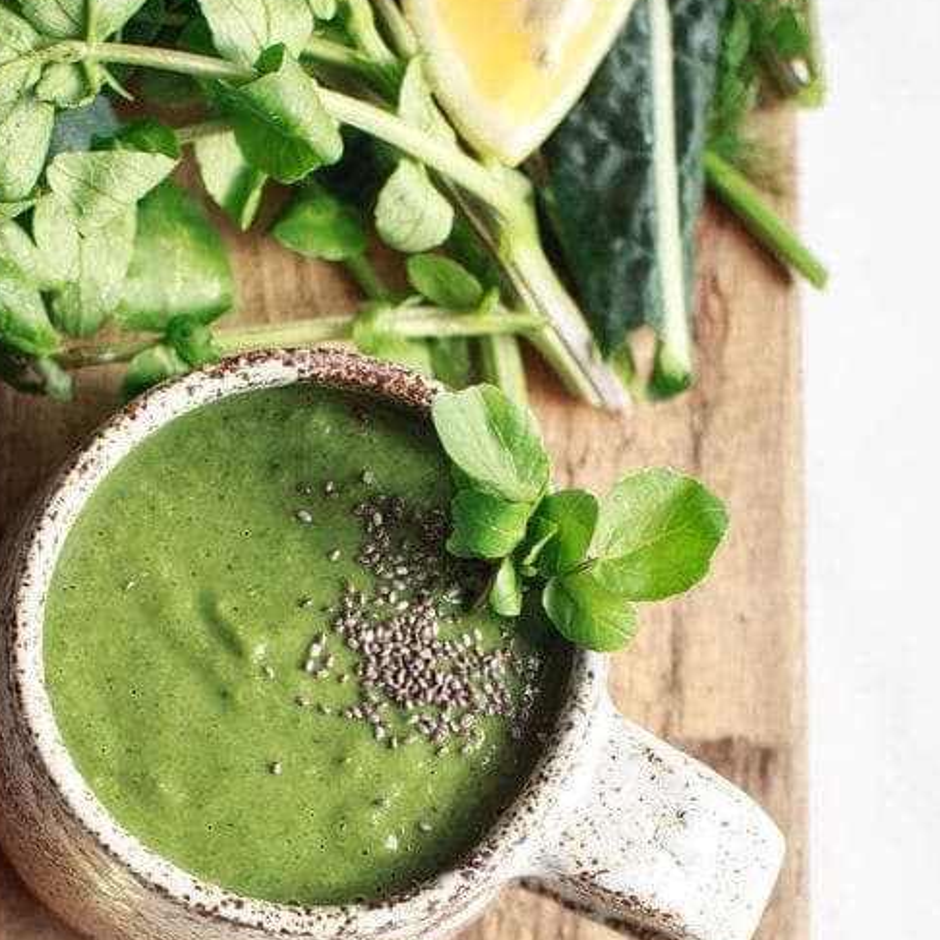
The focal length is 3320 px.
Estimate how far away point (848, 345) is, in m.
0.615
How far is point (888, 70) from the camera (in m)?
0.623
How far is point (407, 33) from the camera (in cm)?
54.0
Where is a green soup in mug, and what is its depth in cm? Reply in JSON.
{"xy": [293, 650], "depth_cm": 49.6}
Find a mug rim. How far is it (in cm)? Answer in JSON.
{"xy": [124, 840], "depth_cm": 48.4}
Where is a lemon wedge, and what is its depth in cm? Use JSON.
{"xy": [513, 2], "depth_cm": 53.8}
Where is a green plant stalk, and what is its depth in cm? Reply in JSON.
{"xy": [318, 331], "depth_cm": 55.5}
